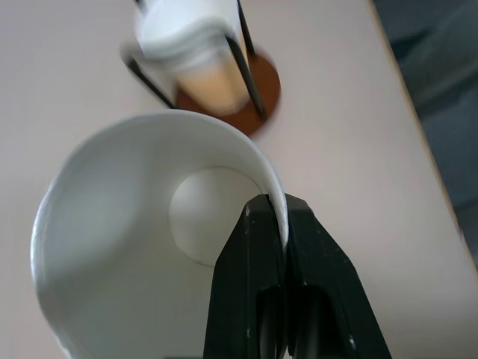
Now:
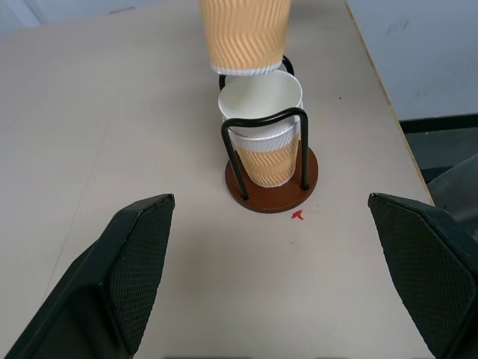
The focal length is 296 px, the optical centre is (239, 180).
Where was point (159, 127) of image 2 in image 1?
[89, 42]
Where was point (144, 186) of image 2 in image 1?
[90, 117]
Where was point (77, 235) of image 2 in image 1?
[37, 183]
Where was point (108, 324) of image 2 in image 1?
on the gripper
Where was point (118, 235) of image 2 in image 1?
on the gripper
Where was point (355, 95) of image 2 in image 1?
out of view
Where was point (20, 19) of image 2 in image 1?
out of view
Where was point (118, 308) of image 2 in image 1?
on the gripper
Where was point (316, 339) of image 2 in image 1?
hidden
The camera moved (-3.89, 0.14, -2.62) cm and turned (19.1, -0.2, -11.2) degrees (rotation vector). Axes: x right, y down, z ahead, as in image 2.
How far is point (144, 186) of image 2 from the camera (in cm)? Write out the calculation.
In image 1: (90, 117)
Lens distortion: small
With the camera's turn undone = (90, 117) rotated by (-19.1, 0.2, 11.2) degrees = (101, 189)
Parallax in x = 101 − 144 = -43 px
Pixels from centre = 101 − 239 = -138 px
Depth = (focal length × move right − pixels from centre × move ahead) ÷ parallax = (296 × (-3.89) − (-138) × (-2.62)) ÷ (-43) = (-1151.44 − 361.56) ÷ (-43) = -1513 ÷ (-43) = 35.2 cm
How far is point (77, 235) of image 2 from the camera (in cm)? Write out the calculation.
In image 1: (37, 183)
Lens distortion: small
With the camera's turn undone = (37, 183) rotated by (-19.1, 0.2, 11.2) degrees = (24, 243)
Parallax in x = 24 − 77 = -53 px
Pixels from centre = 24 − 239 = -215 px
Depth = (focal length × move right − pixels from centre × move ahead) ÷ parallax = (296 × (-3.89) − (-215) × (-2.62)) ÷ (-53) = (-1151.44 − 563.3) ÷ (-53) = -1714.74 ÷ (-53) = 32.4 cm
